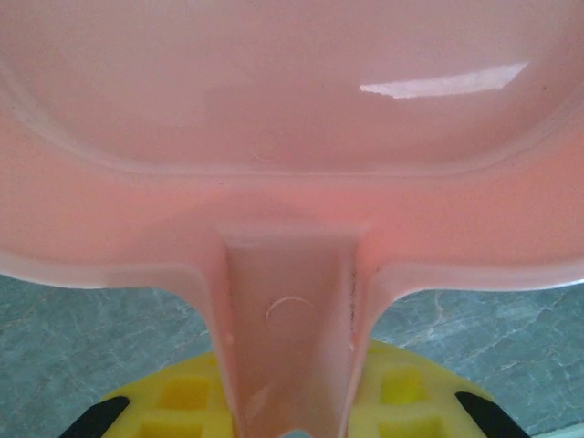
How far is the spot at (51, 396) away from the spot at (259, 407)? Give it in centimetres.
approx. 34.4 centimetres
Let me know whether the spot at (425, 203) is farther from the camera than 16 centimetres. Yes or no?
no
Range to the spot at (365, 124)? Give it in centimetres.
approx. 7.3 centimetres
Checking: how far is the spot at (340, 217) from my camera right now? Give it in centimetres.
approx. 6.2 centimetres
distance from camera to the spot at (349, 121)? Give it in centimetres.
approx. 7.3 centimetres
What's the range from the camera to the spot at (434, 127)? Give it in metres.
approx. 0.072 metres
